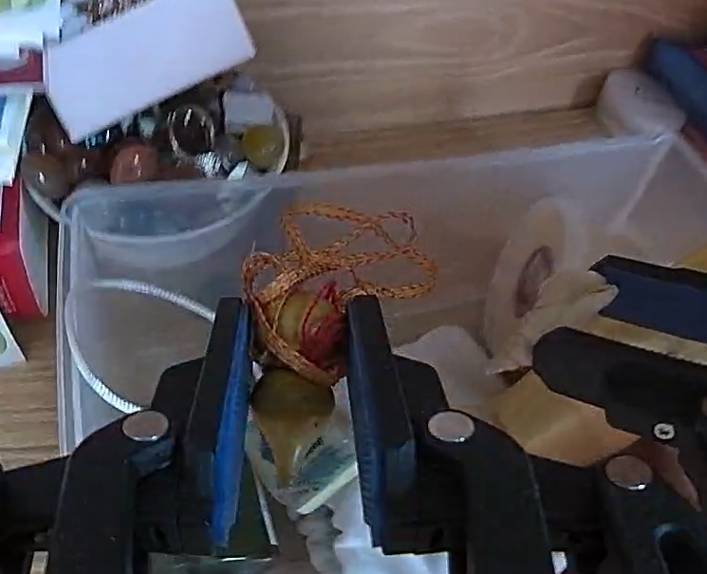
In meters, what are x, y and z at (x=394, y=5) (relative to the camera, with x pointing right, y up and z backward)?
(0.022, 0.138, -0.265)

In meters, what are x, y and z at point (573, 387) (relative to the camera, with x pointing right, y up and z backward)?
(0.051, -0.025, -0.130)

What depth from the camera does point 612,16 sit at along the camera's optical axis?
32.2 cm

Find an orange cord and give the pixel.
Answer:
[345,252]

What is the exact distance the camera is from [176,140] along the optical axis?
0.636 ft

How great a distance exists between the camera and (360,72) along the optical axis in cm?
29.1

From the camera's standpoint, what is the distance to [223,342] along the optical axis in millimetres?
102

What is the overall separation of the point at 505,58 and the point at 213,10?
20.9 cm

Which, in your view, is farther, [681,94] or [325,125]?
[681,94]

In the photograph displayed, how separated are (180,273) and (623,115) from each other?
0.295 metres

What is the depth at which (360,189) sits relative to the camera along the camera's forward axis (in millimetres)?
194

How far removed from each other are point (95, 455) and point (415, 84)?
281 millimetres

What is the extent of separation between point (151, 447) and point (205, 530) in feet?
0.046

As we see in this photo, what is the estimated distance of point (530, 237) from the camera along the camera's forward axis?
220 mm

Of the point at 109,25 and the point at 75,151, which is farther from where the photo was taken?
the point at 75,151

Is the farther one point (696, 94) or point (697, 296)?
point (696, 94)

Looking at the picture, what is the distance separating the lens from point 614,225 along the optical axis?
270 mm

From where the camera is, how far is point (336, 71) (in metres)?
0.284
